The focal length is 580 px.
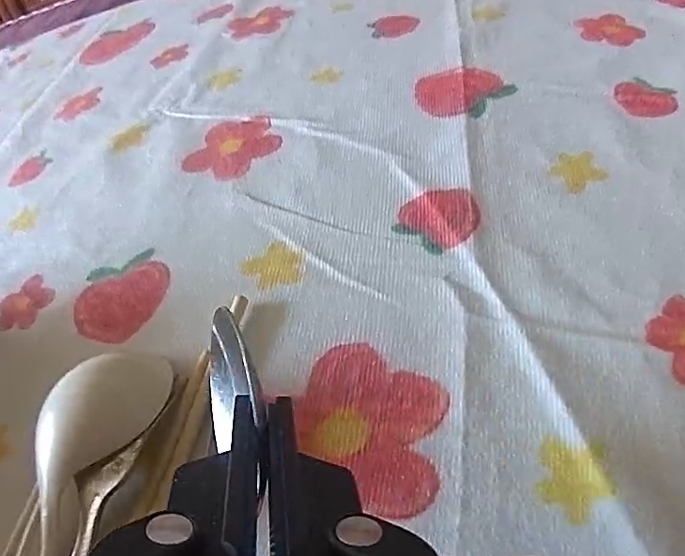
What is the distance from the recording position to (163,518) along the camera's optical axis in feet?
0.26

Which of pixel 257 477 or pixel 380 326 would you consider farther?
pixel 380 326

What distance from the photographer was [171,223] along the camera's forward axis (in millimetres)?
269

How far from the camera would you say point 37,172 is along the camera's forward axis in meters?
0.34

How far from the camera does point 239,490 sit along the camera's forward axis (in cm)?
9.2

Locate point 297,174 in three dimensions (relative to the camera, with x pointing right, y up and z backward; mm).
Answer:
(-21, 49, -271)

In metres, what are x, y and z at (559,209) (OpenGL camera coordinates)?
(0.088, 0.027, -0.220)

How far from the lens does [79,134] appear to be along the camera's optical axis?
1.191 feet

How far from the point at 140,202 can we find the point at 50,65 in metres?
0.33

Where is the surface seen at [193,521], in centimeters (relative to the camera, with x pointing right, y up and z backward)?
(-2.2, -3.8, -8.1)

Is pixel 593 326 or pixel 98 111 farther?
pixel 98 111

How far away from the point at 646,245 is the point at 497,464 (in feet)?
0.34

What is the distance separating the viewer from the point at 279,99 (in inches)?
12.69

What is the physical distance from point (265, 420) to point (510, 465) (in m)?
0.08

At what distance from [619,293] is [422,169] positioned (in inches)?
4.15

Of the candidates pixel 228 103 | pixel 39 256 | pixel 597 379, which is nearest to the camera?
pixel 597 379

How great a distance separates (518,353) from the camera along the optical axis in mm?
183

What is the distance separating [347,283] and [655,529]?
14.0 centimetres

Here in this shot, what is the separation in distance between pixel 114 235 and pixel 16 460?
0.12 meters

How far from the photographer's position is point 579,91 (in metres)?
0.27

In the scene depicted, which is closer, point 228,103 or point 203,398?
point 203,398

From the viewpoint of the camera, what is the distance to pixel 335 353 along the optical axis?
200 mm

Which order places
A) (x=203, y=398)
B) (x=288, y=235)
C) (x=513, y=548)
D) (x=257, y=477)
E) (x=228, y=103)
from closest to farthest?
(x=257, y=477)
(x=513, y=548)
(x=203, y=398)
(x=288, y=235)
(x=228, y=103)
